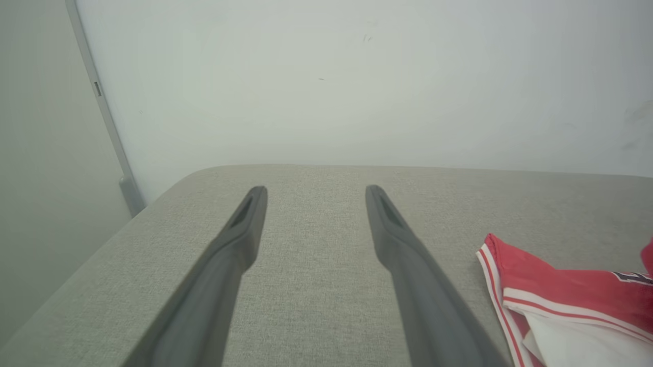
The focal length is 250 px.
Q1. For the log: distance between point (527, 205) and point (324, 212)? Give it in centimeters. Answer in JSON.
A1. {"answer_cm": 31.2}

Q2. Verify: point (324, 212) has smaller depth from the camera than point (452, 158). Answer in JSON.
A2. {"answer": true}

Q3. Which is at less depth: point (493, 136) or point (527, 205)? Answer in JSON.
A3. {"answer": "point (527, 205)"}

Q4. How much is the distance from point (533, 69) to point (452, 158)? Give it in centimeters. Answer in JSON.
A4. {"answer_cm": 27.7}

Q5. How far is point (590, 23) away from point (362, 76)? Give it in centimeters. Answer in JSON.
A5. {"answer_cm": 53.0}

